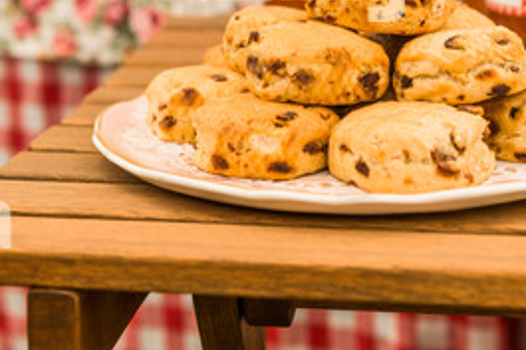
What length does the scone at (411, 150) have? Somewhere around 0.076 meters.
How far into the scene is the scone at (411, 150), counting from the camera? 0.749 meters, roughly.
